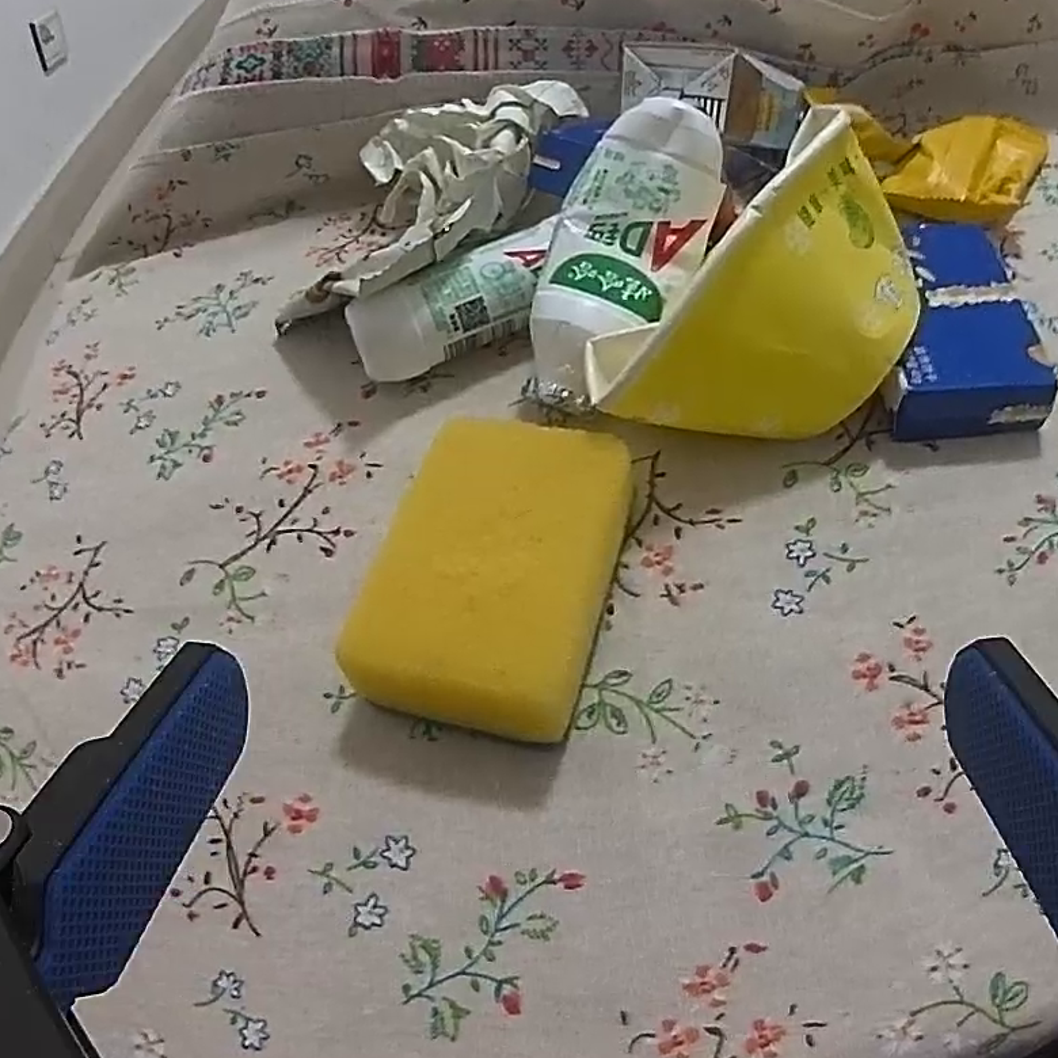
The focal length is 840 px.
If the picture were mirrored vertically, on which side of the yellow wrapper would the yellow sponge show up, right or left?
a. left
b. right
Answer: a
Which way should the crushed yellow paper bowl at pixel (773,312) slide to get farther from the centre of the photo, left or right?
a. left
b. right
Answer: b
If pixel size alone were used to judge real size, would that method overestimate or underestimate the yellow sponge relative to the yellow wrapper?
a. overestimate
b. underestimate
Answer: a
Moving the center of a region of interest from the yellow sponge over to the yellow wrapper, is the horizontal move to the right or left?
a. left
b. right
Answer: b
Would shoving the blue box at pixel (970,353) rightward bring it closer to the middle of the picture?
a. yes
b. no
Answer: b
